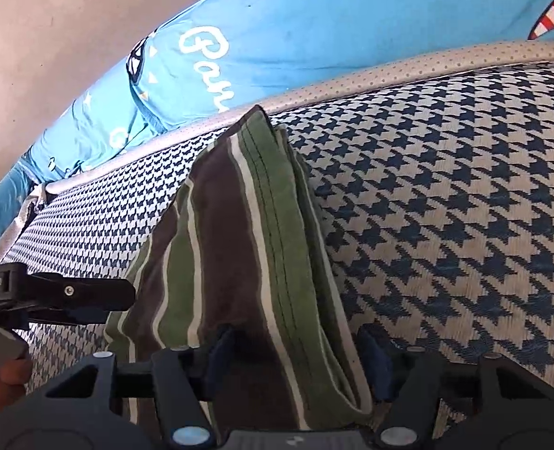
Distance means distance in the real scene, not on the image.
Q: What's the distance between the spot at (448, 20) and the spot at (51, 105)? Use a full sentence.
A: The real-world distance between the spot at (448, 20) and the spot at (51, 105) is approximately 159.8 centimetres.
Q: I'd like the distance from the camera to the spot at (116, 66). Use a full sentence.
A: Seen from the camera, the spot at (116, 66) lies at a depth of 55.5 centimetres.
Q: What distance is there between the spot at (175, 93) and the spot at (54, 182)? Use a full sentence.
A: The straight-line distance between the spot at (175, 93) and the spot at (54, 182) is 60.0 centimetres.
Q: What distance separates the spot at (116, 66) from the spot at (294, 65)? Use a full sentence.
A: The distance separating the spot at (116, 66) and the spot at (294, 65) is roughly 37.3 centimetres.
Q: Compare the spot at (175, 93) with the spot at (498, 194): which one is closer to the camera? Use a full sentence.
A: When the spot at (175, 93) and the spot at (498, 194) are compared by distance to the camera, the closer is the spot at (498, 194).
